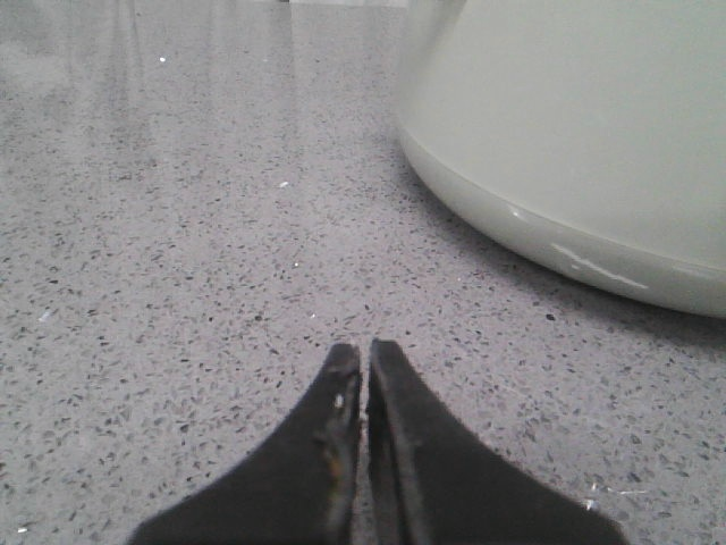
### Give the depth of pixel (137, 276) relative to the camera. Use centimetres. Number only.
20.8

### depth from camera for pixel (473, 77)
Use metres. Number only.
0.193

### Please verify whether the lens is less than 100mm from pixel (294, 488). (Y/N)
Y.

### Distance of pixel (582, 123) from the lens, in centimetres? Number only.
16.9

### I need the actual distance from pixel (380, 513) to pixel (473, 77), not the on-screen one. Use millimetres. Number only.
144

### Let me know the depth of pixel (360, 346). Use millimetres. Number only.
185

